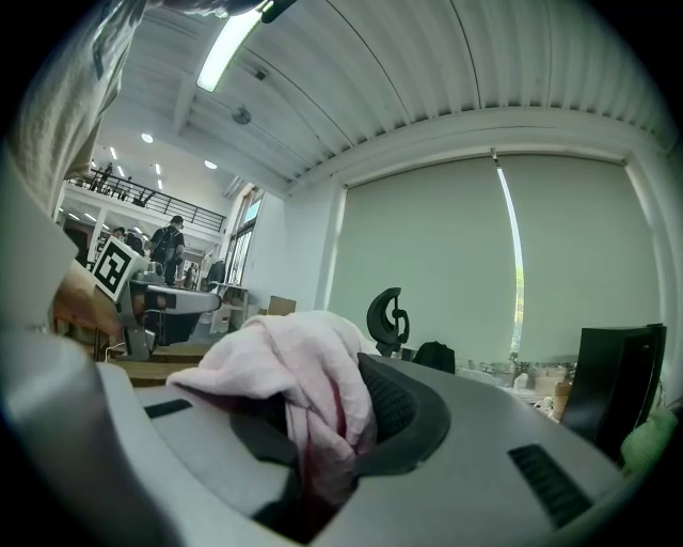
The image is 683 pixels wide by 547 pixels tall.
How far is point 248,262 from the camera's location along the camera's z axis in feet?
10.46

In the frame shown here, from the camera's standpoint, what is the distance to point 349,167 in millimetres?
1852

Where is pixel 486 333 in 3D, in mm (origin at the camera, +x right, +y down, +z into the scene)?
(1062, 446, 932)

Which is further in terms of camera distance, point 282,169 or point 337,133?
point 282,169

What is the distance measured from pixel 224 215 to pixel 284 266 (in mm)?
6622

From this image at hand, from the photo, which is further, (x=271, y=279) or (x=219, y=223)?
(x=219, y=223)

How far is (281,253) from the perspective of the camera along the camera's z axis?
2.37 m

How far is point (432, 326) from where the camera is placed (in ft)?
3.89

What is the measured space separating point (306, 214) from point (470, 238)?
1.97m

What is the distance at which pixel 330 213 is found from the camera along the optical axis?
6.203 ft

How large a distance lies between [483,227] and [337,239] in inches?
60.72

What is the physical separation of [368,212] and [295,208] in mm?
1277

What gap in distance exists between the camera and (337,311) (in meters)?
1.78

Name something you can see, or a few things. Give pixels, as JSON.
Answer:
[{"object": "pink clothing", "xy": [311, 368]}]

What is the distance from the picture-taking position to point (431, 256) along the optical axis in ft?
4.26

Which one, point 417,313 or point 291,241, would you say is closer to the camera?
point 417,313

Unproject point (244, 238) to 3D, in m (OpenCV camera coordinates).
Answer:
(-3.132, -1.122, 4.579)

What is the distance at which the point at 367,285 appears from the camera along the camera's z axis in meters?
1.62
